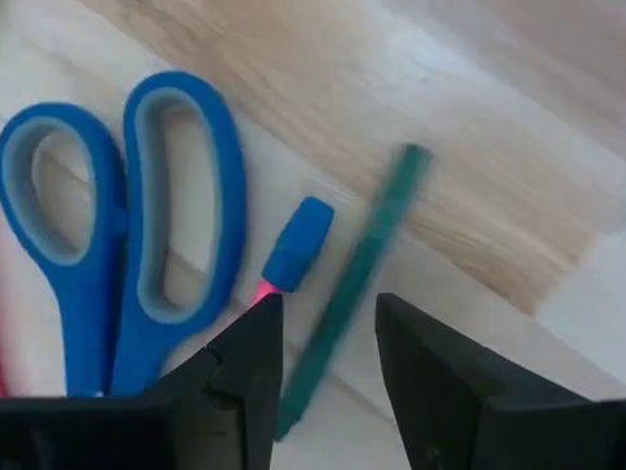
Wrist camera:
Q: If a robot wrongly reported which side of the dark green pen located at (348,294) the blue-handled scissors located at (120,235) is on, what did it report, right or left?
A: right
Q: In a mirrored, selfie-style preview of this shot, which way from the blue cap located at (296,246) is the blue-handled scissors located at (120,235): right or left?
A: right
